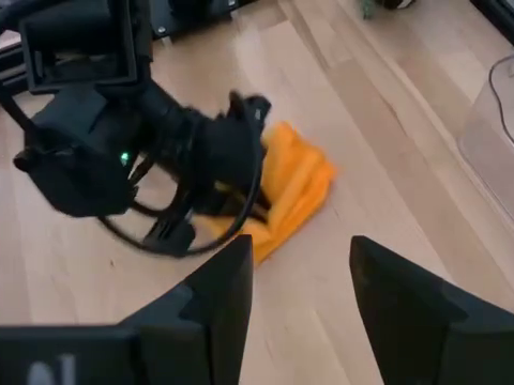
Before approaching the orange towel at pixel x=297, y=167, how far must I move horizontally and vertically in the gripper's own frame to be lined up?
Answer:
Right: 0.010 meters; down: 0.054 meters.
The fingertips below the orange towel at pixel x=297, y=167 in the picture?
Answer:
Yes.
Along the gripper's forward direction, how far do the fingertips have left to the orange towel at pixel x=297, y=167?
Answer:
Approximately 0.278 meters.
